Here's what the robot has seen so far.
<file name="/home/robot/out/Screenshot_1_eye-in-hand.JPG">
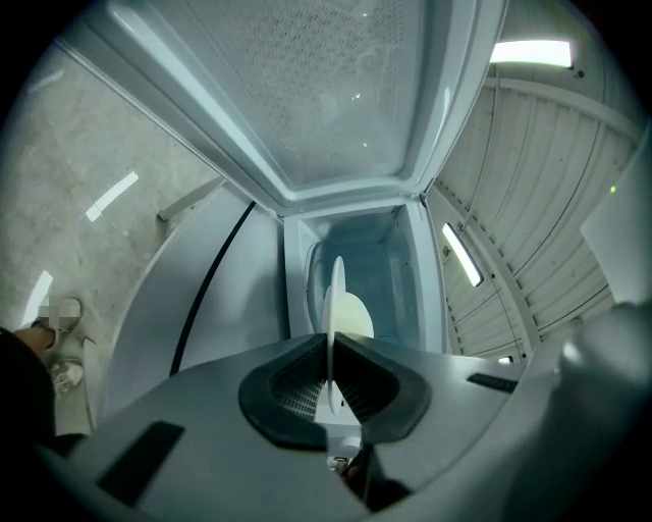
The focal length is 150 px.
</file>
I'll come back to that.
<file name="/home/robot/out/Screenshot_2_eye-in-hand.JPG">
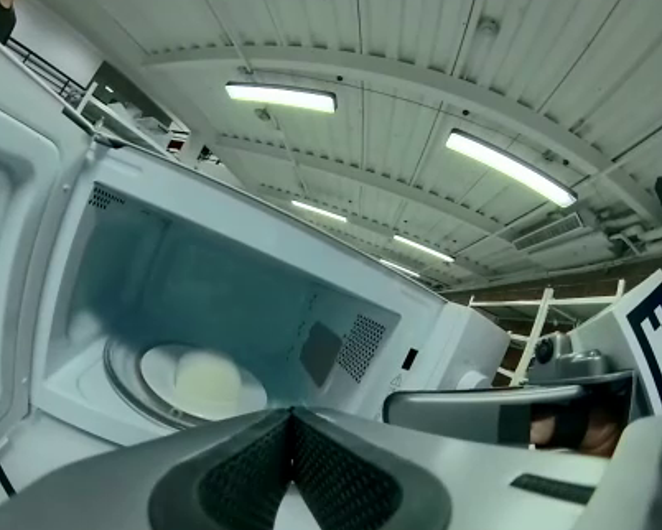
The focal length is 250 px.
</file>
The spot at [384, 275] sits 215 mm from the camera.
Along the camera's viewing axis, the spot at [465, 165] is 2632 mm out.
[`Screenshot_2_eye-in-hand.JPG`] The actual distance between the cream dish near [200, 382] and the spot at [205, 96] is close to 3580 mm.
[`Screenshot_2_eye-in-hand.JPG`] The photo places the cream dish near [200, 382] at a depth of 219 mm.
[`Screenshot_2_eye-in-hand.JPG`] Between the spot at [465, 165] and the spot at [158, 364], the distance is 3193 mm.
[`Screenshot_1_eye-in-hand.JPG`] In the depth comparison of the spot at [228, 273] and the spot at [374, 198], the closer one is the spot at [228, 273].
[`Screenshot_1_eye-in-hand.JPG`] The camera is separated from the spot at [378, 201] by 222 mm.
